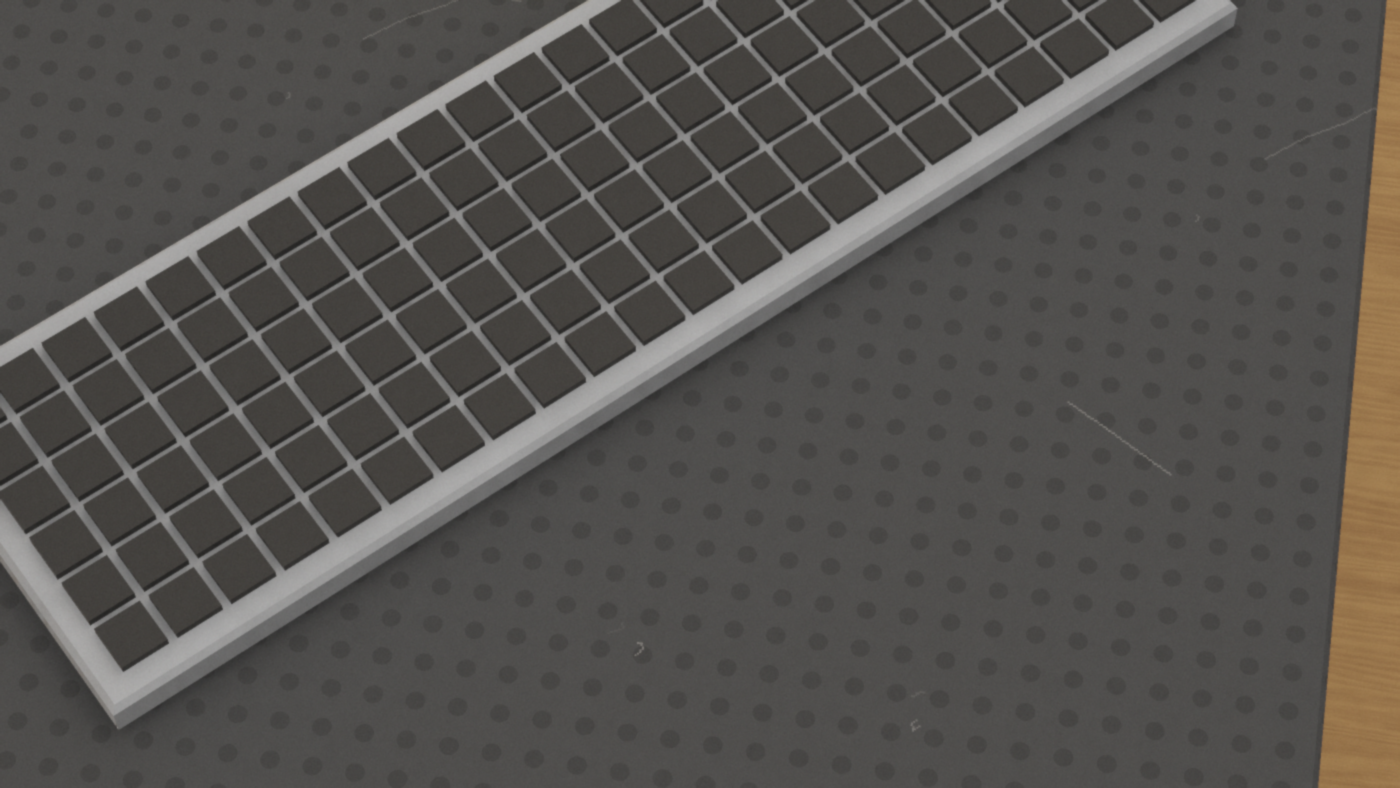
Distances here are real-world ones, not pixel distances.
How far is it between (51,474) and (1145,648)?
1.108 feet

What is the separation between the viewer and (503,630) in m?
1.062

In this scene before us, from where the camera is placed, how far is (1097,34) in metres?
1.152

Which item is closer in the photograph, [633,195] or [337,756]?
[337,756]

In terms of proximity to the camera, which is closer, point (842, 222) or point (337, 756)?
point (337, 756)

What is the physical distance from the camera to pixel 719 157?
1.126 metres

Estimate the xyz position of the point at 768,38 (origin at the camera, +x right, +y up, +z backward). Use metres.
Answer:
(0.022, 0.117, -1.149)

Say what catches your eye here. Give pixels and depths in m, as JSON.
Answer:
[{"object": "keyboard", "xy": [496, 292], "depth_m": 1.102}]

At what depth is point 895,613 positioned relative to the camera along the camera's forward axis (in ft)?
3.490

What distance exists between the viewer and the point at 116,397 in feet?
3.557

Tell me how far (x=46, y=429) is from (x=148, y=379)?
3.5 centimetres

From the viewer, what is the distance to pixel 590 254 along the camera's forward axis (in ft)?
3.648

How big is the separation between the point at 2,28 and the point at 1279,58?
0.427m

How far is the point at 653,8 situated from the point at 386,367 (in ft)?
0.523

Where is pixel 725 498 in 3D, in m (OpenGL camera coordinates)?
(0.008, -0.032, -1.084)

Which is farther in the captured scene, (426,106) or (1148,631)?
(426,106)

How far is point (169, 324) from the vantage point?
43.33 inches

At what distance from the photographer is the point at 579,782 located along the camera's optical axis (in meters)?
1.037
